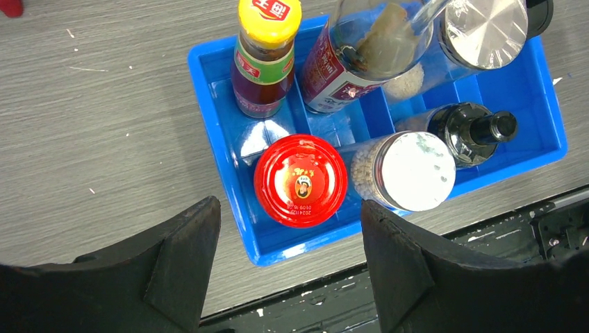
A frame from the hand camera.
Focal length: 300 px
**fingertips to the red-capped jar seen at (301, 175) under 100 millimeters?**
Yes

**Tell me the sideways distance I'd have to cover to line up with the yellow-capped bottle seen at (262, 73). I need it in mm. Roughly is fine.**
Left 18 millimeters

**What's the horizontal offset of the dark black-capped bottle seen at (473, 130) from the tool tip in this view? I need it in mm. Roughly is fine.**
Right 150 millimeters

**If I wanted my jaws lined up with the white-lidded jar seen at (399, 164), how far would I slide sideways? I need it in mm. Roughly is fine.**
Right 75 millimeters

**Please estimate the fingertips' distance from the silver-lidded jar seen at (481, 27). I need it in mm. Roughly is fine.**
190 millimeters

